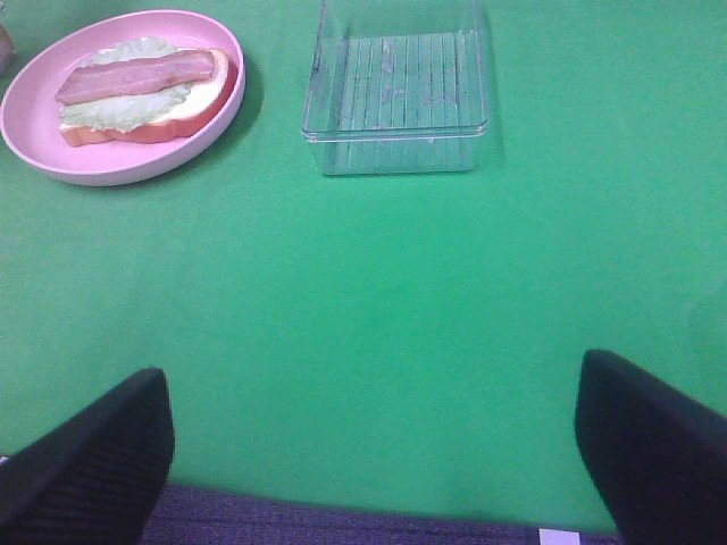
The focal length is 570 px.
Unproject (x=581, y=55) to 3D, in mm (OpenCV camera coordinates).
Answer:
(185, -169, 488)

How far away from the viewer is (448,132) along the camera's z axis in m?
0.40

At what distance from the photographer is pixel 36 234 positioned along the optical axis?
0.44 m

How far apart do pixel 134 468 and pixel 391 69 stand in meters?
0.45

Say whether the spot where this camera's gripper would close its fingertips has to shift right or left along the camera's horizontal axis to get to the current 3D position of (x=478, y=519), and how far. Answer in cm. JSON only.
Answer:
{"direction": "right", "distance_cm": 5.9}

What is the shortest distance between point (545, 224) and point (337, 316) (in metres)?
0.16

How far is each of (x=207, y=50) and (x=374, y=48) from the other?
0.15 meters

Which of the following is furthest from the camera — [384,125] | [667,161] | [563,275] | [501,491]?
[384,125]

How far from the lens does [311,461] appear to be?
0.32 metres

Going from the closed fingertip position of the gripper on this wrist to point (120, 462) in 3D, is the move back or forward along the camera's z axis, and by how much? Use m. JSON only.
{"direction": "back", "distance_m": 0.023}

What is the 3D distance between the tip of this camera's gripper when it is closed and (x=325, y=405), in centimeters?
22.8

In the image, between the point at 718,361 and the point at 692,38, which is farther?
the point at 692,38

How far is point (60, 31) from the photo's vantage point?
0.59 metres

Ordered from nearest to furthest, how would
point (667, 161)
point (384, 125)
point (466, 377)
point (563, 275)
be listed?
point (466, 377) → point (563, 275) → point (667, 161) → point (384, 125)

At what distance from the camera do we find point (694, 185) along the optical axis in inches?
15.75

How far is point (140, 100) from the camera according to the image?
470mm

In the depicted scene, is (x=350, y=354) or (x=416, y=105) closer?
(x=350, y=354)

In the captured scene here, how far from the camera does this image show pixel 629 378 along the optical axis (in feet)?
0.34

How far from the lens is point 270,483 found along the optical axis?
1.046 feet

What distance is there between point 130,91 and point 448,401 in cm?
35.9

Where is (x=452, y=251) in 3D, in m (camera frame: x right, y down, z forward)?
(0.061, -0.001, 0.391)

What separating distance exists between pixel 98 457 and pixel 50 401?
0.32m

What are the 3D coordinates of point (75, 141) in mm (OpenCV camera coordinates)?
(-241, -93, 479)

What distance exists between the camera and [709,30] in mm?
491

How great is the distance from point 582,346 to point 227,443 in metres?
0.22

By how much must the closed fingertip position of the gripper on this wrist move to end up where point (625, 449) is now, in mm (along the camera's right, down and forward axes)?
(46, 3, -19)

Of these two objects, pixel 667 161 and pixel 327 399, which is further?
pixel 667 161
